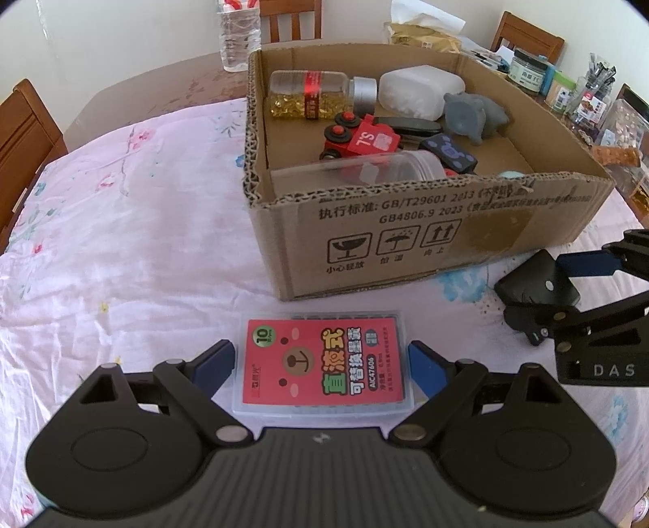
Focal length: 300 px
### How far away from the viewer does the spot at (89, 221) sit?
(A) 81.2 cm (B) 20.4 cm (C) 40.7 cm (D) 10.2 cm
(B) 20.4 cm

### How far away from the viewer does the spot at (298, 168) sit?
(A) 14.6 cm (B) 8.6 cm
(A) 14.6 cm

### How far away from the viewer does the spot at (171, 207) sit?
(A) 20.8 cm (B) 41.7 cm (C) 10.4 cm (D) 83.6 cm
(A) 20.8 cm

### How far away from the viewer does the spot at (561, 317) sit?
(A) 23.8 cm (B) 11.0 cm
(B) 11.0 cm

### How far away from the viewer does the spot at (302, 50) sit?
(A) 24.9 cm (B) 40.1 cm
(A) 24.9 cm

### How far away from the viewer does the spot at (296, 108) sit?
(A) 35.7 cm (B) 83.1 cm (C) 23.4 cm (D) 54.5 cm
(C) 23.4 cm

